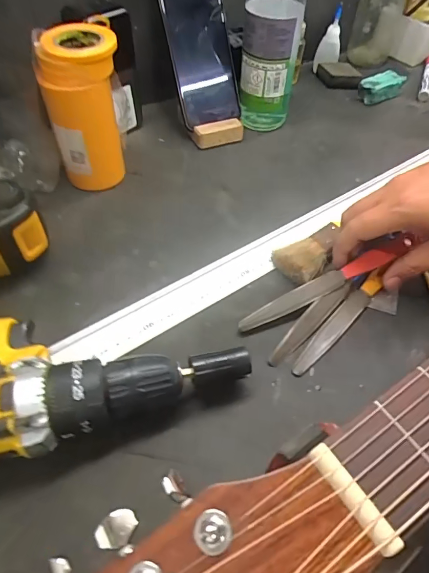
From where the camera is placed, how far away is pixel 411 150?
474 mm

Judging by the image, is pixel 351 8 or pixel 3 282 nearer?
pixel 3 282

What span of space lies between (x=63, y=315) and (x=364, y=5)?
64.7 centimetres

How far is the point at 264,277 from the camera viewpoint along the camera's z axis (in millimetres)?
352

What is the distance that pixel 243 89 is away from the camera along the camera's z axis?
47.2cm

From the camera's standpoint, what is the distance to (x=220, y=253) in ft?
1.201

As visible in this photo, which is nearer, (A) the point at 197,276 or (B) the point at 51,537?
(B) the point at 51,537

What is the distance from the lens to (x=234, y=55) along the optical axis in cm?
47.4

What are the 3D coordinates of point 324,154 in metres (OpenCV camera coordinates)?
(0.135, -0.162, 0.472)

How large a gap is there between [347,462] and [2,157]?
44.7 centimetres

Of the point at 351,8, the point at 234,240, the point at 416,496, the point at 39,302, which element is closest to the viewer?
the point at 416,496

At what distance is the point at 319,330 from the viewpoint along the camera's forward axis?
12.48 inches

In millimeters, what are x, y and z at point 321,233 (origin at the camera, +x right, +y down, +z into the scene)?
(102, -51, 366)

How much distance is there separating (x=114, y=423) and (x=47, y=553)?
0.077 metres

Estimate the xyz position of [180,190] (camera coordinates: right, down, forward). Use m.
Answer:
(-0.037, -0.104, 0.420)

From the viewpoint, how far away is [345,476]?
15.1 centimetres

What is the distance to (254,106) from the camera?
19.06 inches

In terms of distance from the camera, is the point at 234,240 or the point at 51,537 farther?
the point at 234,240

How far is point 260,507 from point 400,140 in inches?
19.33

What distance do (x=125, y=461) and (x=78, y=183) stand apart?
28.7cm

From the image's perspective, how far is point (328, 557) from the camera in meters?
0.143

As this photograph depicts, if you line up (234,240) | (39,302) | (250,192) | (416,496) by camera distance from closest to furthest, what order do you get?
(416,496)
(39,302)
(234,240)
(250,192)

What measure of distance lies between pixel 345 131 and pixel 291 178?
13.4 cm
